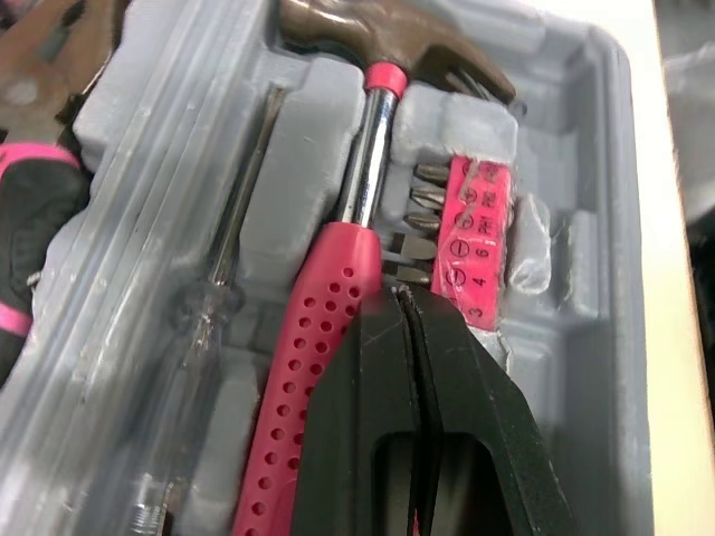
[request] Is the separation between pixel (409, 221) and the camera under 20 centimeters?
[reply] yes
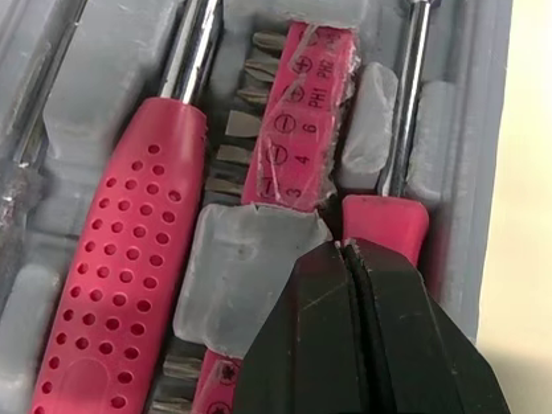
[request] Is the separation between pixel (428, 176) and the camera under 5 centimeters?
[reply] no
